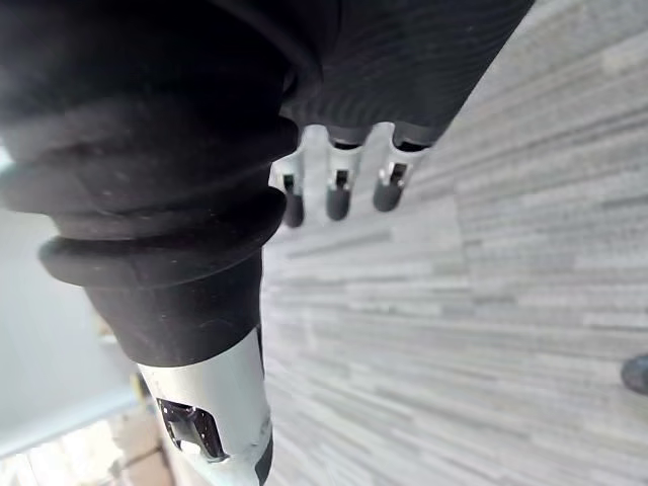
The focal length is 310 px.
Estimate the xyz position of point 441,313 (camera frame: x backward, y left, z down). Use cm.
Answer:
(-67.7, -28.5, 13.0)

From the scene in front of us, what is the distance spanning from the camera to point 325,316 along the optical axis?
104.3 cm

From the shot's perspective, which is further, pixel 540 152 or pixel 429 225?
pixel 429 225

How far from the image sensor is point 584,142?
425mm

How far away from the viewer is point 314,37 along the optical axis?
61 mm

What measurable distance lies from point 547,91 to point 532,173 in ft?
0.385

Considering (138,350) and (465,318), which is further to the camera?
(465,318)

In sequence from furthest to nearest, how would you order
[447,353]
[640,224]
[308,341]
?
[308,341] > [447,353] > [640,224]

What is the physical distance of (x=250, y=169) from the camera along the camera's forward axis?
6.1 centimetres

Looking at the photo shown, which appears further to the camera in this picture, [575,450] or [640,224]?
[575,450]

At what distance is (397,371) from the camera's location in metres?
0.832

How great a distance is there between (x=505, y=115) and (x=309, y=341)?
0.939 m

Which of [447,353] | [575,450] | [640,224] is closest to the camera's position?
[640,224]

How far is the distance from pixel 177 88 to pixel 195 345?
5.2 cm

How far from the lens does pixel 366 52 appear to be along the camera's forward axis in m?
0.072

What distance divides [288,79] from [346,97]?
0.090ft

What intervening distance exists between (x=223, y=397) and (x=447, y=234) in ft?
2.049

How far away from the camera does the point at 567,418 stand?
523mm

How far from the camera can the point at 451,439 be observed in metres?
0.742

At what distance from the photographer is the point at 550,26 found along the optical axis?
16.64 inches

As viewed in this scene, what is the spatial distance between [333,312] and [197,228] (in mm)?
967

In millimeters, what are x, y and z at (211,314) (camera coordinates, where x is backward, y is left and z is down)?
(-69, 23, 13)

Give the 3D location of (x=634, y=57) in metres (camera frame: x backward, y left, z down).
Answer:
(-0.364, -0.401, -0.246)
